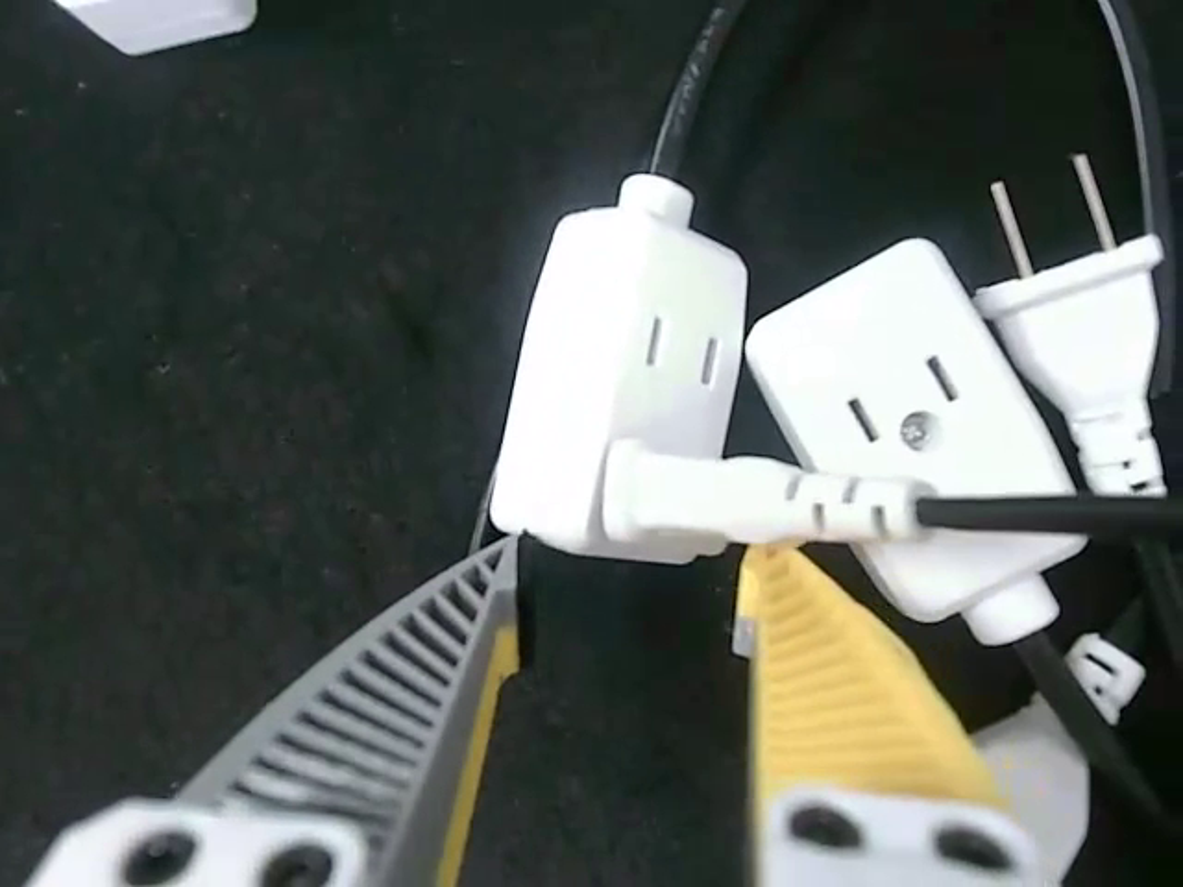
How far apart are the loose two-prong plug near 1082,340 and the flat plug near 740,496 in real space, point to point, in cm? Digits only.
6.1

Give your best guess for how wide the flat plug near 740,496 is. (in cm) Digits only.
1.1

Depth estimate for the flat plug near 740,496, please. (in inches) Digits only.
4.3

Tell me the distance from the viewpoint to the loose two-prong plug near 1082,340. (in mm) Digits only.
126

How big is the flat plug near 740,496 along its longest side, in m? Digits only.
0.041

